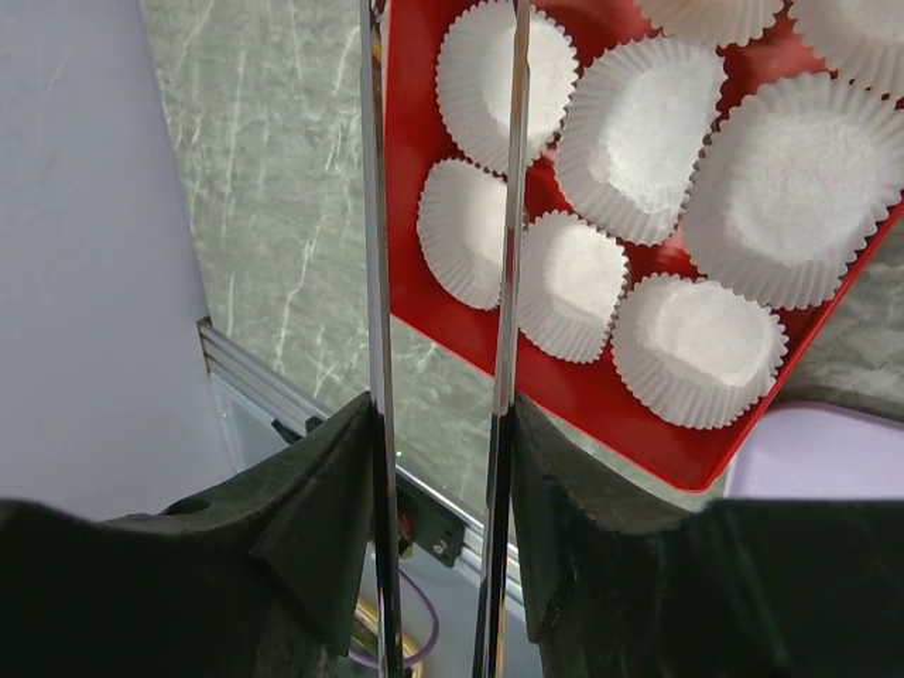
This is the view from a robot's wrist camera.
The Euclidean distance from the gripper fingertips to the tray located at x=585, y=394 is 0.15 m.
